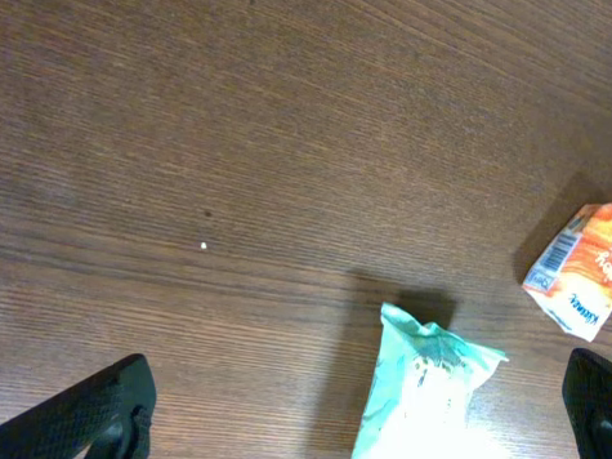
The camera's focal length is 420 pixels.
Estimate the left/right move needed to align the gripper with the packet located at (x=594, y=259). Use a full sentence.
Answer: Lining my fingers up with the packet located at (x=594, y=259) takes a sideways move of 145 millimetres to the right.
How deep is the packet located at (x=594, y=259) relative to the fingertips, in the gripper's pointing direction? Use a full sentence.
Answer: Along the tool axis, the packet located at (x=594, y=259) sits beyond the tool tip by 153 millimetres.
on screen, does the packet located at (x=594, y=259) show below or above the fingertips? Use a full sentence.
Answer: The packet located at (x=594, y=259) appears above the fingertips in the picture.
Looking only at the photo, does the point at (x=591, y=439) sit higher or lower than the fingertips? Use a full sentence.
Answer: In the photo, the point at (x=591, y=439) appears lower than the fingertips.
